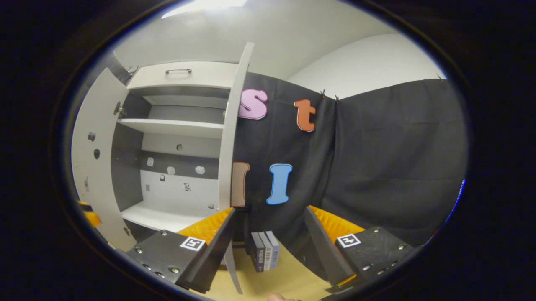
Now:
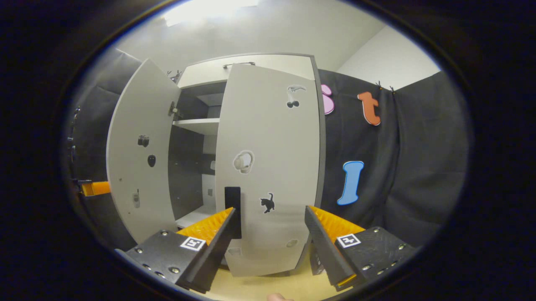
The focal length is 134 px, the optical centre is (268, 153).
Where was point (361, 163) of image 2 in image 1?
[289, 166]
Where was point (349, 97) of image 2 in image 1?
[285, 104]
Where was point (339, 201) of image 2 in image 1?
[268, 201]
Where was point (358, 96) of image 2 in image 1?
[295, 103]
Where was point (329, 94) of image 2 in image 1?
[264, 100]
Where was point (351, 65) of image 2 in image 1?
[303, 75]
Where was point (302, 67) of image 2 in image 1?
[232, 75]
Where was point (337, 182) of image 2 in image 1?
[264, 182]
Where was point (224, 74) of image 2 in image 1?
[164, 78]
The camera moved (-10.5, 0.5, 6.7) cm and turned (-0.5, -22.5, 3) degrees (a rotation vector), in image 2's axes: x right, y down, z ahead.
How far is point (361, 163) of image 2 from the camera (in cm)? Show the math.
Same point in image 1: (289, 166)
Lens distortion: too large to triangulate
Depth by eye ≈ 68.2 cm
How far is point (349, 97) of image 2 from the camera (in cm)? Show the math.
Same point in image 1: (285, 104)
Lens distortion: too large to triangulate
Depth by eye ≈ 68.9 cm
